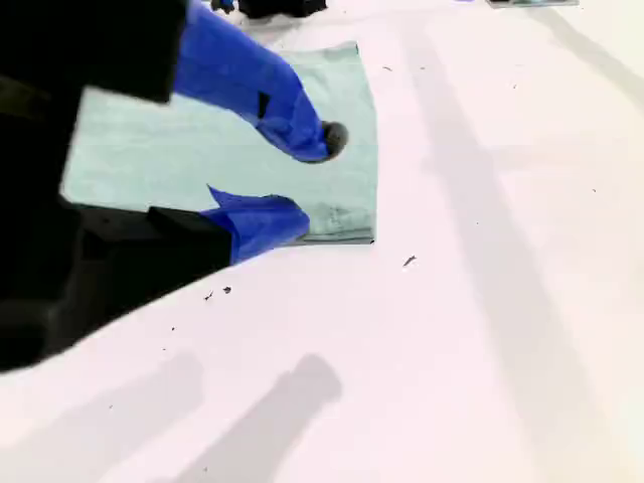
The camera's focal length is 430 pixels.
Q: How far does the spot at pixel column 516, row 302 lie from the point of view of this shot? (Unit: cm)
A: around 16.2 centimeters
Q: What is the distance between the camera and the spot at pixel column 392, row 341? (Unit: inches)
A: around 5.9 inches
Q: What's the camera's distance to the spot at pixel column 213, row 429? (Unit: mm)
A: around 130 millimeters
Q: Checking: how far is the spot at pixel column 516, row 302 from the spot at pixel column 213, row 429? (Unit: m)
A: around 0.113 meters
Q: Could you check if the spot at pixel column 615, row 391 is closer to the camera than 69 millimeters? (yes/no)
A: no
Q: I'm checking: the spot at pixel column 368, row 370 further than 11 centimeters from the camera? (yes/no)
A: yes
